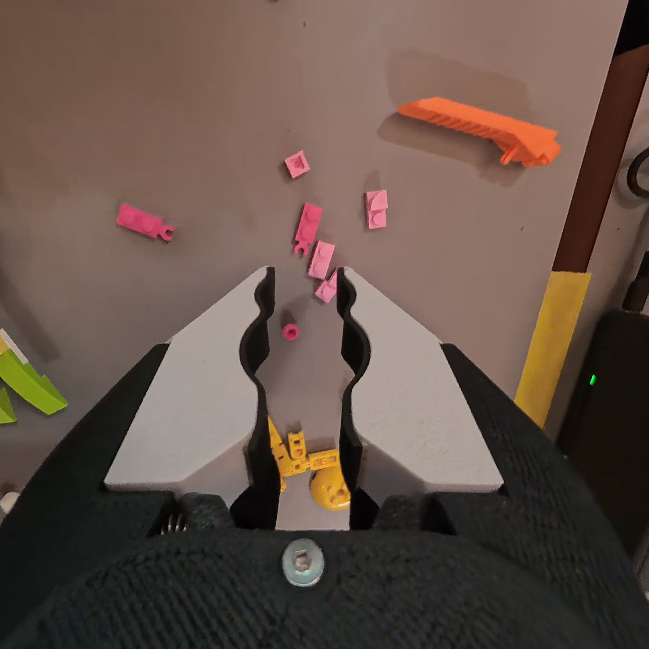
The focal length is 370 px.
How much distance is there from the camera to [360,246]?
17.2 centimetres

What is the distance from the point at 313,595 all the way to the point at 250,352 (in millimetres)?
60

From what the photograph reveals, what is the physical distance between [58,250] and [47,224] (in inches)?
0.44

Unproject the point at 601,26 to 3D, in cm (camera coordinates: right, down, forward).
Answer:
(11.9, -13.0, 16.0)

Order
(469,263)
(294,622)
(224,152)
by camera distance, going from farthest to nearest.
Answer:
(469,263) → (224,152) → (294,622)

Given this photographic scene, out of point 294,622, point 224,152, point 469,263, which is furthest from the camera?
point 469,263

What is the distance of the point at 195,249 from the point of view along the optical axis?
158 millimetres

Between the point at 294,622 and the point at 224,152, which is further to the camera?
the point at 224,152

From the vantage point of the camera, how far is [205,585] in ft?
0.161

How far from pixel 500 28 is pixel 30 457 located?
0.934 ft

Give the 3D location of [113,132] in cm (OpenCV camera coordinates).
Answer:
(-8.3, -7.6, 13.7)

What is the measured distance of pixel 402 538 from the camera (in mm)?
55

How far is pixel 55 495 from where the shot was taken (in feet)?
0.203

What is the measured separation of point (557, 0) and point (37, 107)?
21.4 centimetres

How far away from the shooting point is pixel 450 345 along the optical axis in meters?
0.097

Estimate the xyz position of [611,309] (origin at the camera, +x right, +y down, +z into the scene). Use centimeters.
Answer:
(15.7, -1.0, 21.2)

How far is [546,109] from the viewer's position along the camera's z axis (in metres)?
0.168

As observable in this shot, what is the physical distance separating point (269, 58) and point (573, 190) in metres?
0.154

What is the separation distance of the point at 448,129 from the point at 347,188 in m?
0.052

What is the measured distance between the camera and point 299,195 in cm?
15.9

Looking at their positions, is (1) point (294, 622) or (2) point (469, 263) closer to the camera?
(1) point (294, 622)

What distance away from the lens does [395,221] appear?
0.172m

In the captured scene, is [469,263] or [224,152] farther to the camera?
[469,263]
